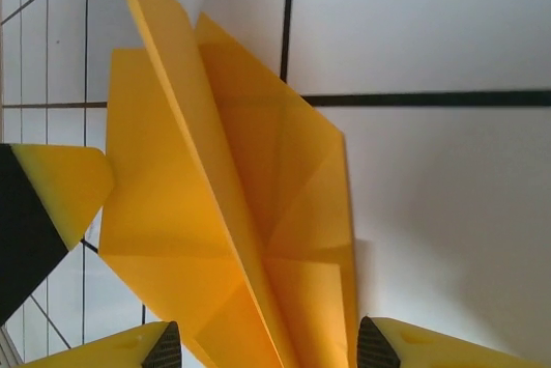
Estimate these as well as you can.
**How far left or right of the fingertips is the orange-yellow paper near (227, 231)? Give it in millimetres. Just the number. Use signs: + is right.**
-12

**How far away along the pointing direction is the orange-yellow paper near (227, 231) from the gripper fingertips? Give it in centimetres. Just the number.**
3.4

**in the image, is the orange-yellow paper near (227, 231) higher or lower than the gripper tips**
higher

